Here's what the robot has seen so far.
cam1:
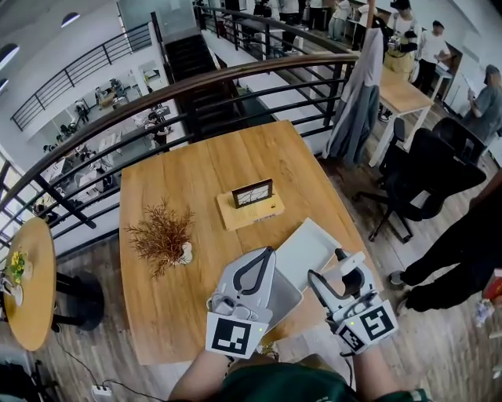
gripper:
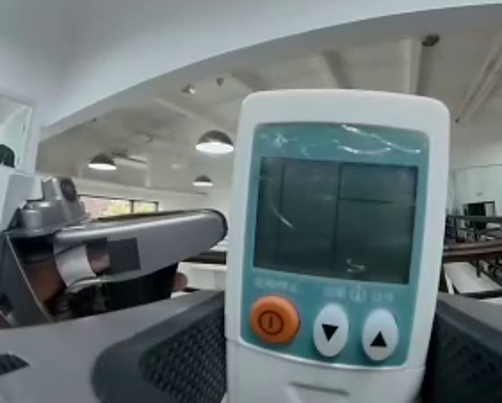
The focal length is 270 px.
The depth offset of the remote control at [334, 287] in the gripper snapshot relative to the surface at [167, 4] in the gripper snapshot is -1.74 metres.
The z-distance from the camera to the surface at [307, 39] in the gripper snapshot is 1.25 metres.
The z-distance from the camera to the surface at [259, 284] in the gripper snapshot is 0.09 metres.
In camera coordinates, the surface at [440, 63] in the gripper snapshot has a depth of 3.04 metres.
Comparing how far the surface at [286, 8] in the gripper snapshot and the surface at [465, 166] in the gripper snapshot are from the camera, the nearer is the surface at [286, 8] in the gripper snapshot.
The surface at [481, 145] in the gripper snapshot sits 3.92 metres from the camera.
